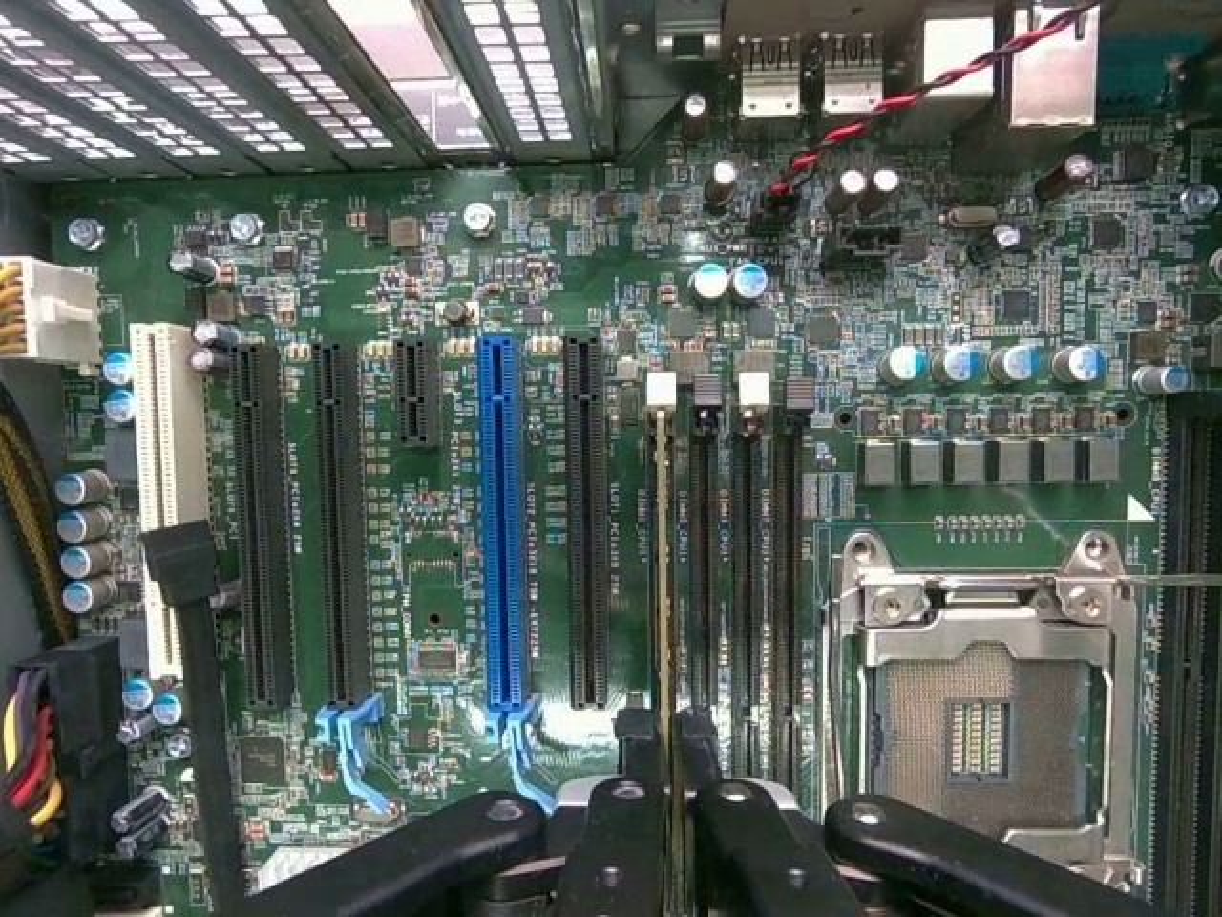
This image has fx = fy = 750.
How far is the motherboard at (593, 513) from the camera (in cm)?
18.8
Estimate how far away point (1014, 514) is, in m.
0.182
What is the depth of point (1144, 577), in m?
0.169
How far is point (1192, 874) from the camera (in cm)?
18.4
